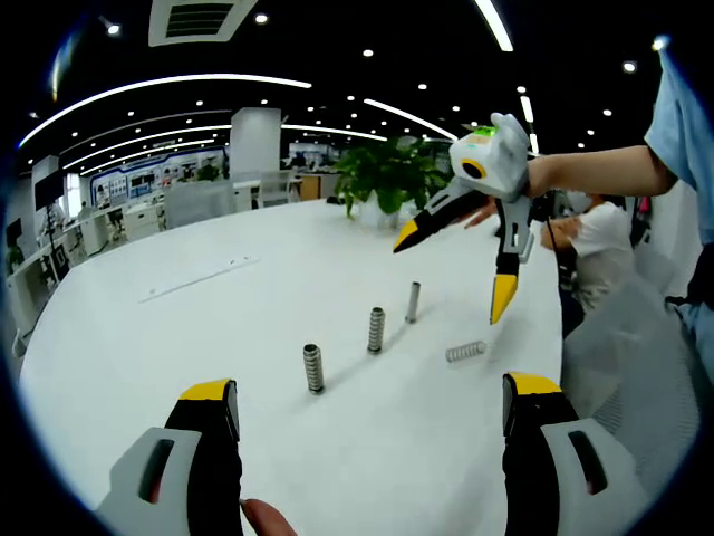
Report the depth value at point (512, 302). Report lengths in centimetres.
Around 37.4 centimetres.
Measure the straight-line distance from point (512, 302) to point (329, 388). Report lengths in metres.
About 0.350 metres, straight-line.
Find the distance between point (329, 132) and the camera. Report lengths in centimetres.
About 537.1 centimetres from the camera.
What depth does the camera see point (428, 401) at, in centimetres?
Looks like 20.1 centimetres.
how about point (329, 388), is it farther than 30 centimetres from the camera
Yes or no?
No
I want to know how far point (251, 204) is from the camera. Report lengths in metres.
Approximately 2.581 metres.
